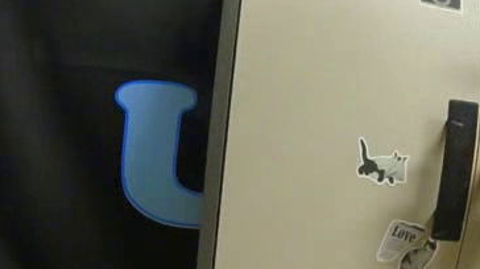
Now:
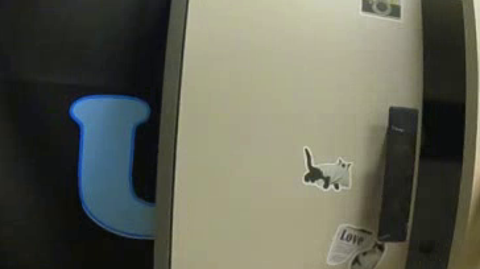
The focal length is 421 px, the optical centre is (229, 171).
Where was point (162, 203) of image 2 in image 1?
[210, 192]
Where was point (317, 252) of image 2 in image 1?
[367, 248]
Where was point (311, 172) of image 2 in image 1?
[366, 164]
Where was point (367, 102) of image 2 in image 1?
[424, 94]
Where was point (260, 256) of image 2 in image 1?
[307, 250]
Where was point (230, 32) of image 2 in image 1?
[285, 17]
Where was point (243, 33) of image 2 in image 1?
[299, 19]
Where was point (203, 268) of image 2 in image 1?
[248, 260]
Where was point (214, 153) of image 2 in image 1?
[266, 141]
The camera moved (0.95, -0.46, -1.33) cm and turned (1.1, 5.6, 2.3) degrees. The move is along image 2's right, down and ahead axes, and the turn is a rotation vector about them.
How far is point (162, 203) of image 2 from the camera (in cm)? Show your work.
In image 1: (210, 192)
Lens distortion: too large to triangulate
Depth by eye ≈ 43.0 cm
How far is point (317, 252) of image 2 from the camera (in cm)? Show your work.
In image 1: (367, 248)
Lens distortion: too large to triangulate
Depth by eye ≈ 42.8 cm
